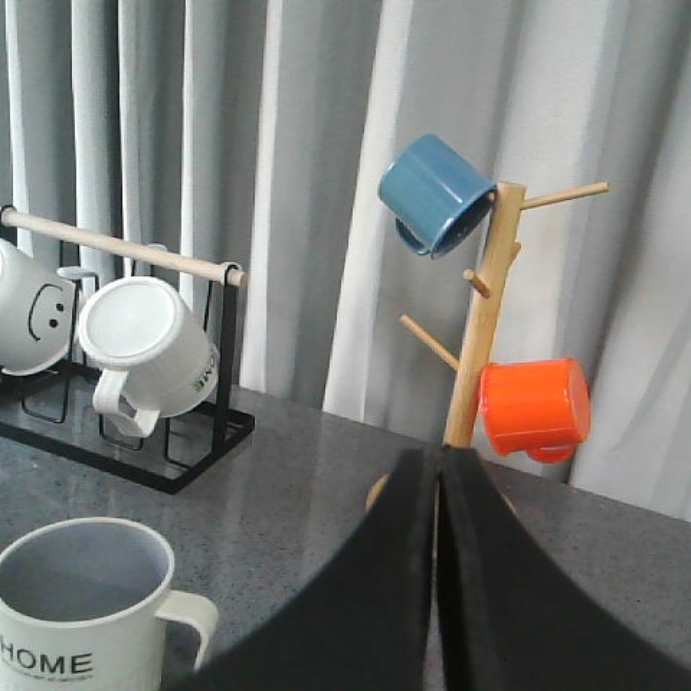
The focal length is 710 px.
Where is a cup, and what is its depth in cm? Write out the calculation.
Pixel: (436, 195)
Edge pixels: (396, 159), (469, 233)
Span in the image = √((469 − 396)² + (233 − 159)²) = 104 px
Physical span ≈ 8.0 cm
Distance from the camera = focal length × physical span / span in the image = 710 × 8.0 / 104 = 54.6 cm
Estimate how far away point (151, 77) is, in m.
0.720
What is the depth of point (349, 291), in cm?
72.4
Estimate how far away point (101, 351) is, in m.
0.512
